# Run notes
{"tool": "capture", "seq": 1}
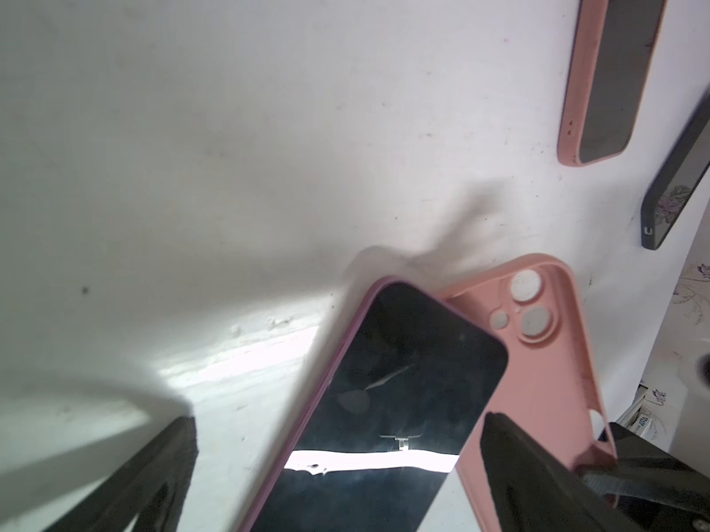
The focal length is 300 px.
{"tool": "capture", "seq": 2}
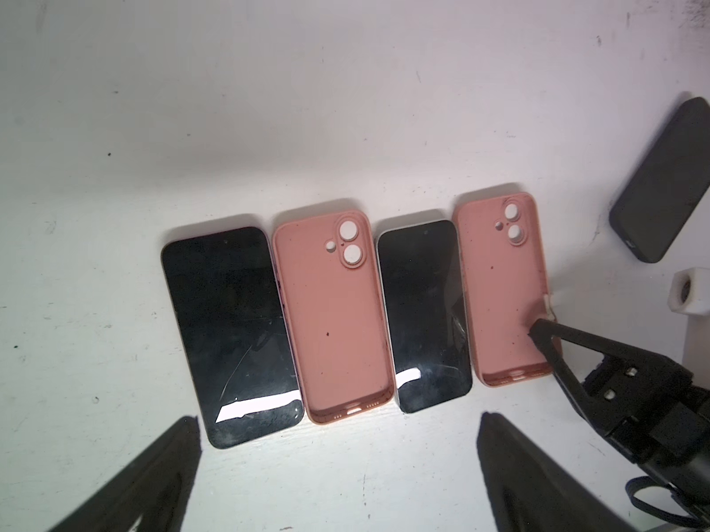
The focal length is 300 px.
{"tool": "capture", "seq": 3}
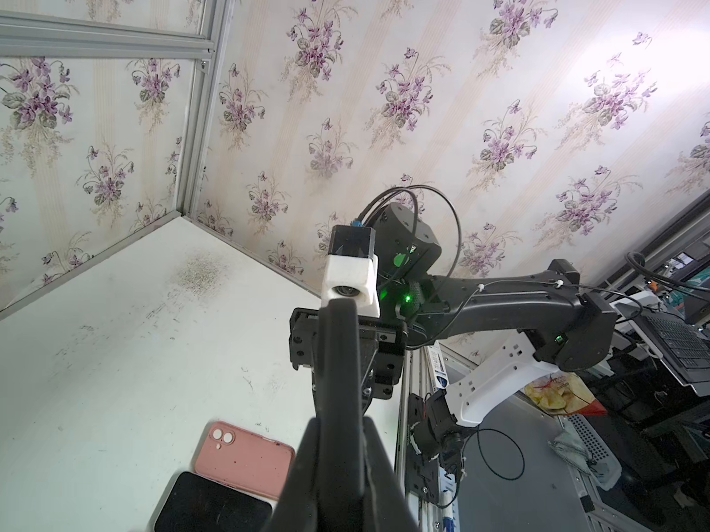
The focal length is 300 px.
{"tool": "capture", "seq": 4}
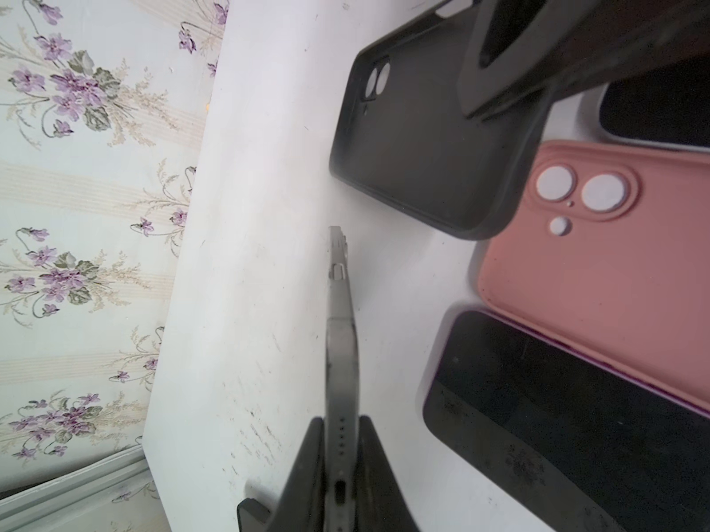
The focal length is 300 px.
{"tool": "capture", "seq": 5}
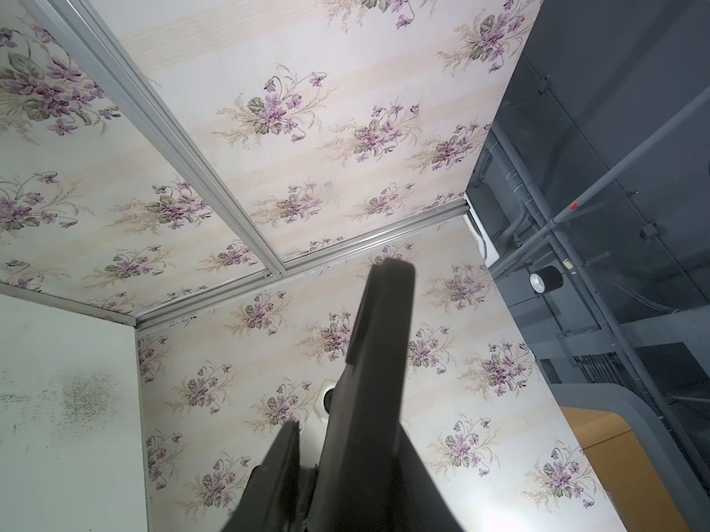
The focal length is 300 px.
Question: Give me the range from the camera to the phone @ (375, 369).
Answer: About 3.0 in

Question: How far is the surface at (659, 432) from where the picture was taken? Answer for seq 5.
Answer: About 72.8 in

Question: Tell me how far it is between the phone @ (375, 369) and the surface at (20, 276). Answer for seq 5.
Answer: About 28.6 in

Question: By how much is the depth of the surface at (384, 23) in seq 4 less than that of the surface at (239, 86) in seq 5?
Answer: 7.8 in

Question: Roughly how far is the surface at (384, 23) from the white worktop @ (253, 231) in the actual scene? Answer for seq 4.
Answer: About 7.6 in

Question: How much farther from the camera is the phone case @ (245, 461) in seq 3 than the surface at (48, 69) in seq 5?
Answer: 7.0 in

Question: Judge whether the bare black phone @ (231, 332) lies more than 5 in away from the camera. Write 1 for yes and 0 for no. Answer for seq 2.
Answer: 1

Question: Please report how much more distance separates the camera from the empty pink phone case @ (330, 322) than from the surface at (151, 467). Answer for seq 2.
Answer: About 6.5 in

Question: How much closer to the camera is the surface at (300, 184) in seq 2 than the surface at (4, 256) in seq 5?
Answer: 9.1 in

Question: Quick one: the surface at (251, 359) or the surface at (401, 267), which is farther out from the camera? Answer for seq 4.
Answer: The surface at (251, 359)

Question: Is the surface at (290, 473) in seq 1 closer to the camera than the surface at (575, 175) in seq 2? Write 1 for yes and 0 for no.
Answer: 1

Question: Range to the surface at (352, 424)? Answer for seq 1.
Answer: About 4.8 in

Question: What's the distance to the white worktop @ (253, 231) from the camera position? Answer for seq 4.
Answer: About 11.5 in

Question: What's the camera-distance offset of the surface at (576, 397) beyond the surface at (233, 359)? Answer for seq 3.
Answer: About 10.5 in

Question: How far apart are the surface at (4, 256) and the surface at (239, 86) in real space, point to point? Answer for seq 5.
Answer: About 18.2 in

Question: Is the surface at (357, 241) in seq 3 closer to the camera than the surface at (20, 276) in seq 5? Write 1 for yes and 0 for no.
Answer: 1

